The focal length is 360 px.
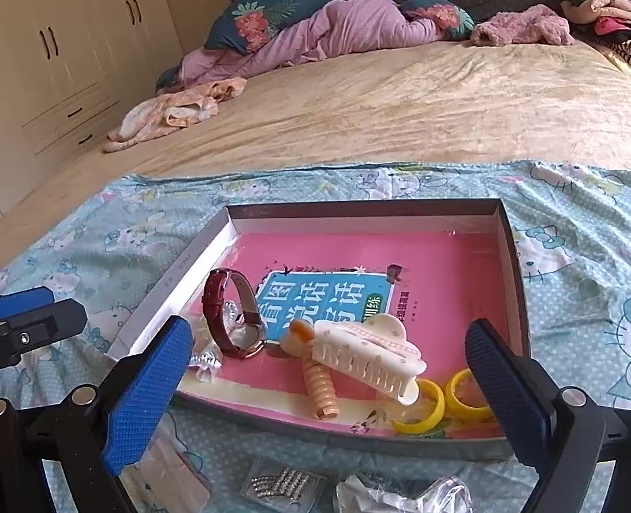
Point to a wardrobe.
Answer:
(14,37)

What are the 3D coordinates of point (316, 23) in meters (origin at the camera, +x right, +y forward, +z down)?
(-0.003, 1.252, -0.968)

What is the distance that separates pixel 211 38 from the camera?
122.3 centimetres

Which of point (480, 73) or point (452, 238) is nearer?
point (452, 238)

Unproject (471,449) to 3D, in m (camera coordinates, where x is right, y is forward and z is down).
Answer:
(0.080, 0.154, 0.104)

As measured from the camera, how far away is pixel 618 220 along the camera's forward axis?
264 millimetres

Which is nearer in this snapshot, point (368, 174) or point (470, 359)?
point (470, 359)

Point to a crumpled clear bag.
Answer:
(401,505)

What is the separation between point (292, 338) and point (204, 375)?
78 mm

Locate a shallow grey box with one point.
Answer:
[507,253]

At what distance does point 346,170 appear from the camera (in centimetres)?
47.3

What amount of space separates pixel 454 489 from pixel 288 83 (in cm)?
117.2

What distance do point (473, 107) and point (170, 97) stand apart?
3.232ft

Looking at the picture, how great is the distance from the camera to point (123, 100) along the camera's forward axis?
6.991ft

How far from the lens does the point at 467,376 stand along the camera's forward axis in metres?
0.200

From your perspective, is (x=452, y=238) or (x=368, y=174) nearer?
(x=452, y=238)

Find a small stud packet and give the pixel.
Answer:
(283, 484)

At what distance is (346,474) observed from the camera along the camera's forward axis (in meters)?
0.191

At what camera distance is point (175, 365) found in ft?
0.331

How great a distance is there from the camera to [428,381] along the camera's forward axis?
0.201 metres

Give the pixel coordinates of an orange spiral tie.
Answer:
(320, 386)

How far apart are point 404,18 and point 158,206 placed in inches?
50.87

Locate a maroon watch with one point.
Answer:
(231, 319)
